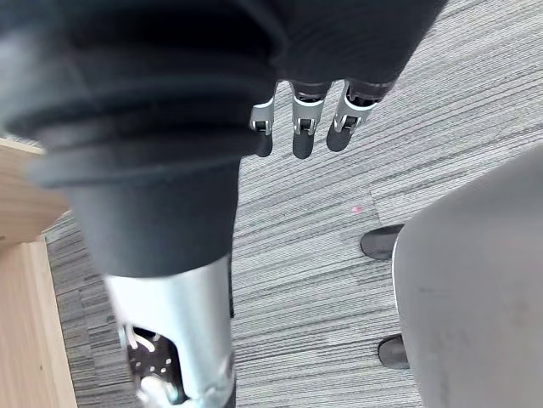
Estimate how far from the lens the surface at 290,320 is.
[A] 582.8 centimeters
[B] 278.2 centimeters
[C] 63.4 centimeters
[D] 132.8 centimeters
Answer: C
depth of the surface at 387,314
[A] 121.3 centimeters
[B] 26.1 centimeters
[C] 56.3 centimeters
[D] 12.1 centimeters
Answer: C
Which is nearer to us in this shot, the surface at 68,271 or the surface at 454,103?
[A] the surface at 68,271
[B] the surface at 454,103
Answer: B
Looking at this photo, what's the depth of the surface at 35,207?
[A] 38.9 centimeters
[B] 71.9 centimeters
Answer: B
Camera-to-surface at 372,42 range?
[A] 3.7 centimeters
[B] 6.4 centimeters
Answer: B
